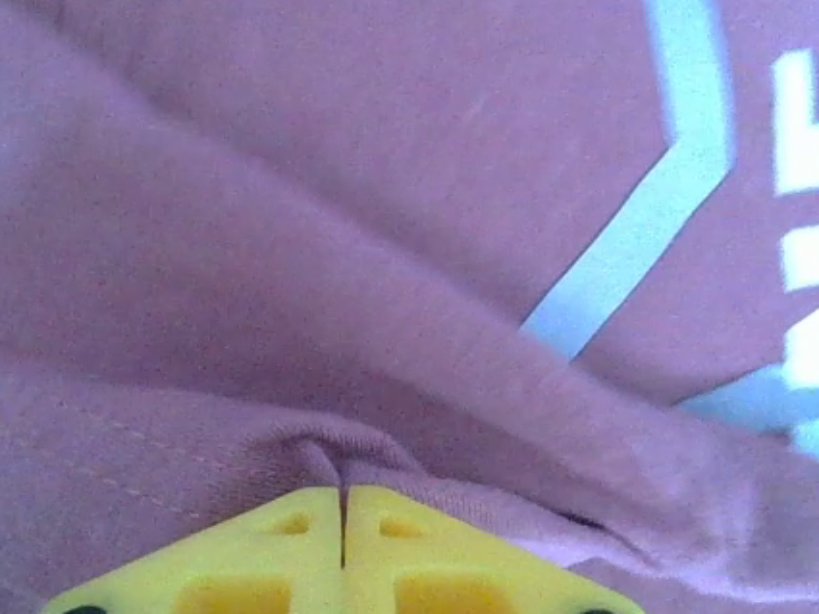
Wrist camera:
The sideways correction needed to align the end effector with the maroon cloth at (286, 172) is 9 mm to the left.
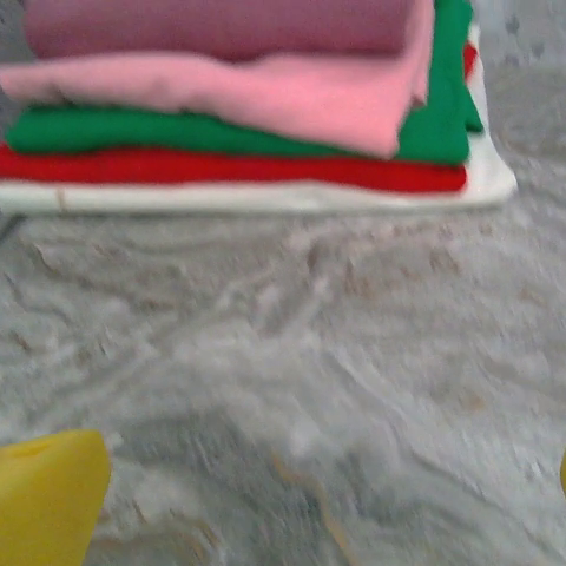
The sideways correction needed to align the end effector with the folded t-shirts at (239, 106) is 44 mm to the left.
